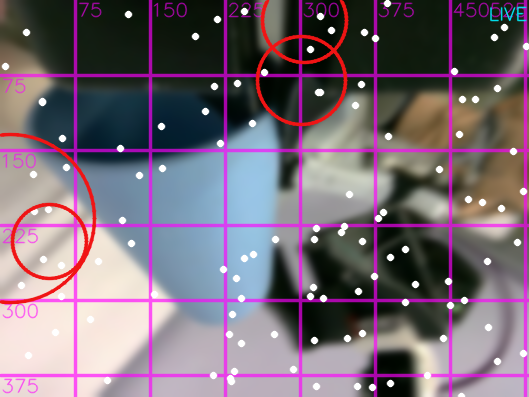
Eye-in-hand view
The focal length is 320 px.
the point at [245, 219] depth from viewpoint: 111 mm
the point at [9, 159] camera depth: 351 mm
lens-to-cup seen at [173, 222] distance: 97 mm
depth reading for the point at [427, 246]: 321 mm
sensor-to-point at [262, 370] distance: 671 mm
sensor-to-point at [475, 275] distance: 297 mm
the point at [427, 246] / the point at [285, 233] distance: 560 mm
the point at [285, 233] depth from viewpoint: 869 mm
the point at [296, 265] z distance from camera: 806 mm
